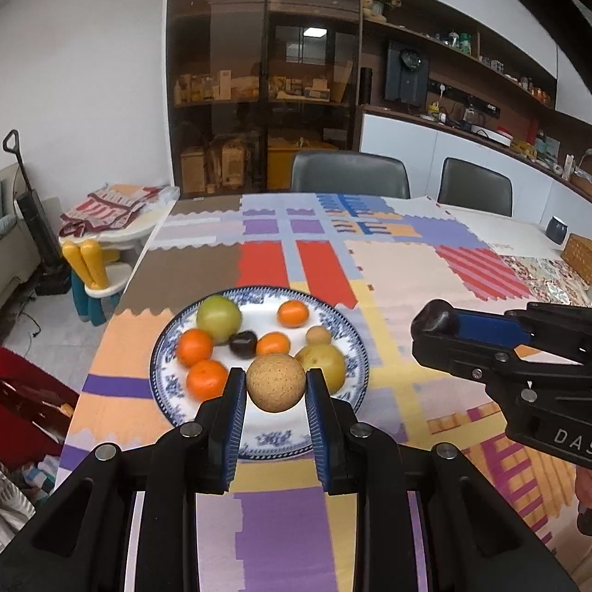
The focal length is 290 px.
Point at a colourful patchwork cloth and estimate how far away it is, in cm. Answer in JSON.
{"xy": [375, 257], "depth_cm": 45.9}
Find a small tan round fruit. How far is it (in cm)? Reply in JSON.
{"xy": [274, 375], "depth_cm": 10.7}
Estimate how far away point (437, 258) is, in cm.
47.1
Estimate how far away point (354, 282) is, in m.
0.40
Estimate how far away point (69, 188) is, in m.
1.35
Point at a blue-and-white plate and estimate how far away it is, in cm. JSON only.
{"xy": [269, 436], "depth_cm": 21.9}
